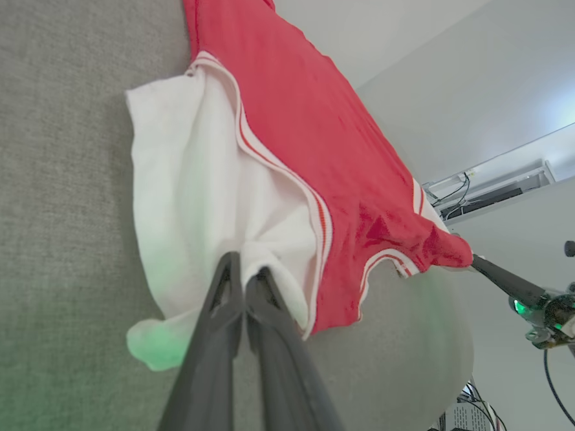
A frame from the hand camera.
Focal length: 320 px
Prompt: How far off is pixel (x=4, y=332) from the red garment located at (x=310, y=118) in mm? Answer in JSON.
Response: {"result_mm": 228}

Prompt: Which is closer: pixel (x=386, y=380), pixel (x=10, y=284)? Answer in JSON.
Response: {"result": "pixel (x=10, y=284)"}

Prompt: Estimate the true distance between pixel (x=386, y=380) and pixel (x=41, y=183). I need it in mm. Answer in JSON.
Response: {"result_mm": 265}

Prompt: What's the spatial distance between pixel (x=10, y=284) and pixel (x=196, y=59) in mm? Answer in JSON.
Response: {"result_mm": 136}

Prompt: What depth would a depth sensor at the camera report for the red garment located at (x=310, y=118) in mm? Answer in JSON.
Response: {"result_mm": 254}

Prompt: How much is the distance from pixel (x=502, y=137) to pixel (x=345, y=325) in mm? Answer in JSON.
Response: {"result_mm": 1173}

